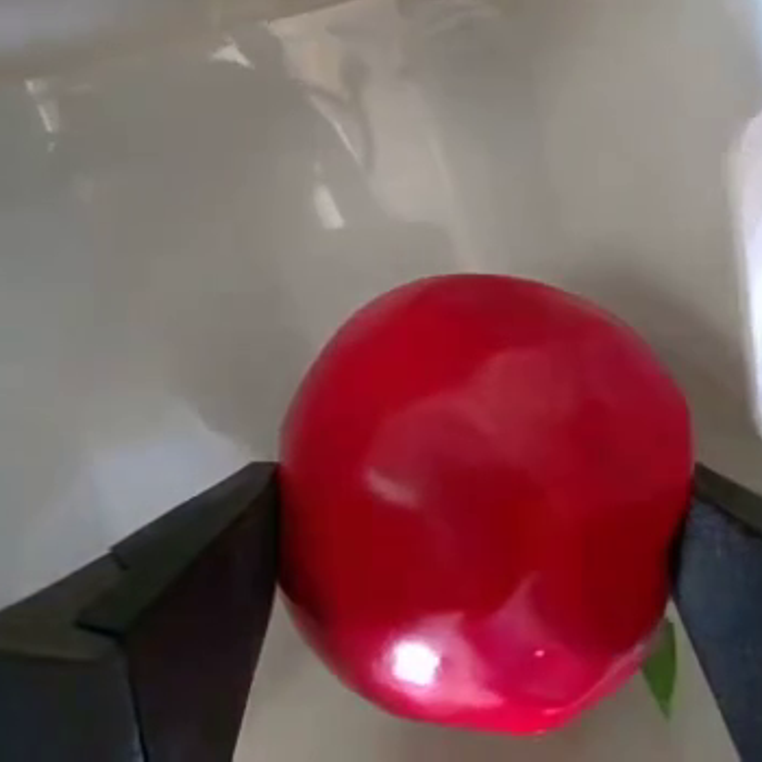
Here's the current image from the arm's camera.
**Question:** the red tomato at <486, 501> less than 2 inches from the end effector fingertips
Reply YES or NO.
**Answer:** YES

